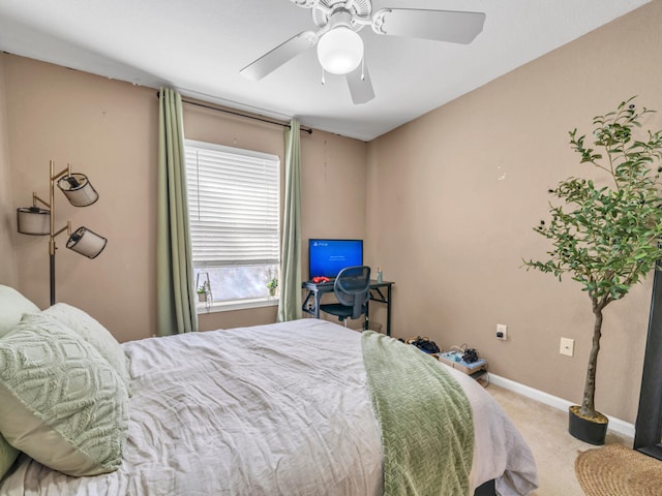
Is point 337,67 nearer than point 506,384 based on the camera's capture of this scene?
Yes

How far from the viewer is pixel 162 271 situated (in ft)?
8.26

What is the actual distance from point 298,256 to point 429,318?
157cm

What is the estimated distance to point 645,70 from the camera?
1.73m

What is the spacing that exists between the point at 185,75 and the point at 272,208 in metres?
1.41

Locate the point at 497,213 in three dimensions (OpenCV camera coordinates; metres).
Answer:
(1.42, -0.30, 2.48)

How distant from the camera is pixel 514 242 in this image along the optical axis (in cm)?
236

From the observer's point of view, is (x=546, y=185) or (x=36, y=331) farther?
(x=546, y=185)

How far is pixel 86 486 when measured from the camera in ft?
2.37

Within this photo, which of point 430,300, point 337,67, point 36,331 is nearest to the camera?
point 36,331

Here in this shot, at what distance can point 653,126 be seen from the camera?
1.70 meters

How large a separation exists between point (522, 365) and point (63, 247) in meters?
3.74

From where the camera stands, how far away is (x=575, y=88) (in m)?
2.01

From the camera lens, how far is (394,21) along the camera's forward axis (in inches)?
54.4

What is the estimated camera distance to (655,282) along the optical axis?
5.38 feet

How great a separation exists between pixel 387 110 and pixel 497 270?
1.90m

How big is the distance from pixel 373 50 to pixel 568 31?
4.16 feet

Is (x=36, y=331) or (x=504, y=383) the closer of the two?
(x=36, y=331)

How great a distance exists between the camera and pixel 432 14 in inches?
51.1

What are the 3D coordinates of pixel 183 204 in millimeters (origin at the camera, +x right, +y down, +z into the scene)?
(-1327, -396, 2602)

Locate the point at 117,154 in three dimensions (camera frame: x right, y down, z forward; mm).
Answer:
(-1802, -790, 2438)

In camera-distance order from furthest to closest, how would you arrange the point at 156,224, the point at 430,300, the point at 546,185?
the point at 430,300, the point at 156,224, the point at 546,185

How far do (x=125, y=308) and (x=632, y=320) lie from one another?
3.70 m
